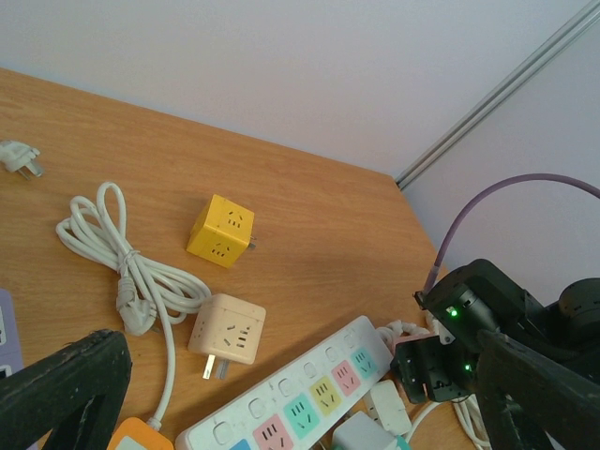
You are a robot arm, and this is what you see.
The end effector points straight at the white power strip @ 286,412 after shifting 1 cm to the left and 26 cm down.
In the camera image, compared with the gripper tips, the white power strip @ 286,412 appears lower.
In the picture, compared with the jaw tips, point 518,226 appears higher.
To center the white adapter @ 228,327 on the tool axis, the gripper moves 7 cm to the left and 17 cm down.
